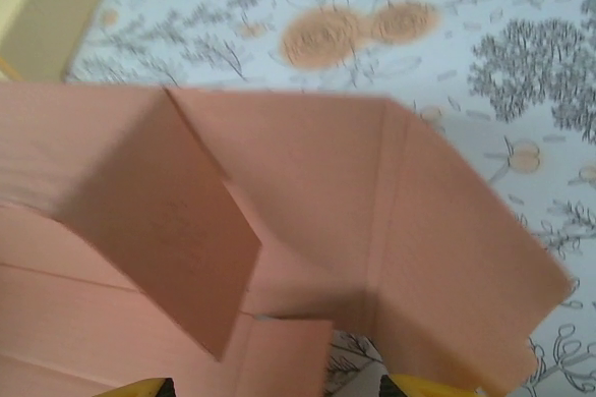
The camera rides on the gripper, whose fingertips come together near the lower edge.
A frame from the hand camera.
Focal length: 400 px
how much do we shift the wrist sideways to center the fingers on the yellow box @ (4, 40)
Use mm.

left by 147 millimetres

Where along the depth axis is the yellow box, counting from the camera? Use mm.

215 millimetres

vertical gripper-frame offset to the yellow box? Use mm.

up by 82 millimetres

